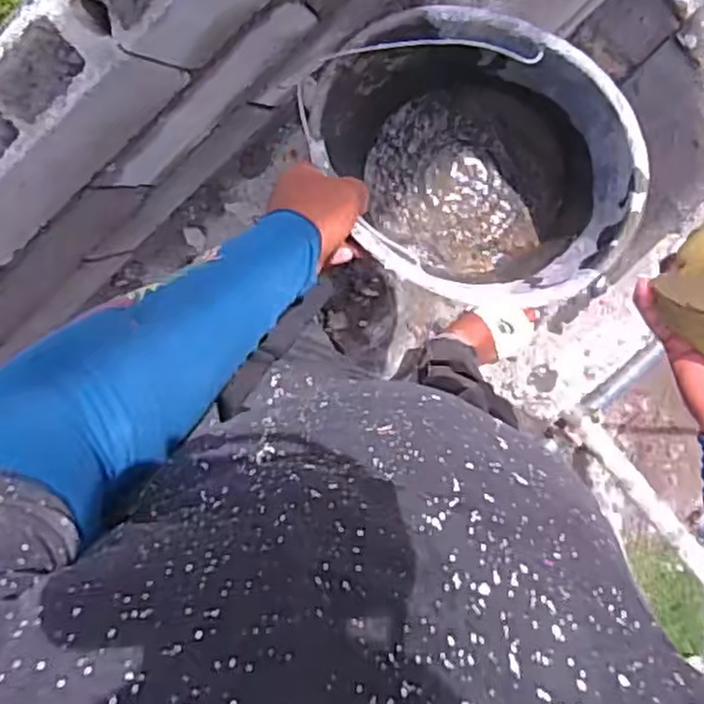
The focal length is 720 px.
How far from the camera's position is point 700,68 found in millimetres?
1113

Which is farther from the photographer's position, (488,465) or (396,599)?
(488,465)

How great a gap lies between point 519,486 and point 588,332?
3.428 ft

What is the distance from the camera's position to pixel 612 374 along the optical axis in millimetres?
1318

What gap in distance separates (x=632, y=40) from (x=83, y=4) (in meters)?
0.88

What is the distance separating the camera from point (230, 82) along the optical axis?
1070 mm

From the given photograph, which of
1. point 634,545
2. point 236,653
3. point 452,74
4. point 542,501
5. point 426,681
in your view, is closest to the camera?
point 236,653

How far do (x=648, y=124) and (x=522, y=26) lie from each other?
27.15 inches

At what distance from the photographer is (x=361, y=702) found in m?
0.20

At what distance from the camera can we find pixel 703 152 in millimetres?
1156

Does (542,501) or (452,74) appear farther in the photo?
(452,74)

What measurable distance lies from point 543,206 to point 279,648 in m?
0.65

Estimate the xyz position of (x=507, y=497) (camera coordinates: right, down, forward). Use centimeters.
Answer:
(6.8, 5.9, 31.8)

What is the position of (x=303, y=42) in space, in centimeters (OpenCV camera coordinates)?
(-7.8, -50.6, 111.5)

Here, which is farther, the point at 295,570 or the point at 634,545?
the point at 634,545

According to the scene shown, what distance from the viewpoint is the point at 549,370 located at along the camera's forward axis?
1.34 m

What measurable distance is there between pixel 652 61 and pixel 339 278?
687 millimetres

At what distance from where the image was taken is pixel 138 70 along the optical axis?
863 millimetres

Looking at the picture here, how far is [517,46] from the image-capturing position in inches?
23.16

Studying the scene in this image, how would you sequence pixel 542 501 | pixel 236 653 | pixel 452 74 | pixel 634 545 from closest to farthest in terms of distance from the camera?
pixel 236 653
pixel 542 501
pixel 452 74
pixel 634 545

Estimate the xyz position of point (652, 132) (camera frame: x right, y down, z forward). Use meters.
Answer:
(0.518, -0.377, 1.142)

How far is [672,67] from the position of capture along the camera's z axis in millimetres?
1122

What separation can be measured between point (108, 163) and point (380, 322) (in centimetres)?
56.6
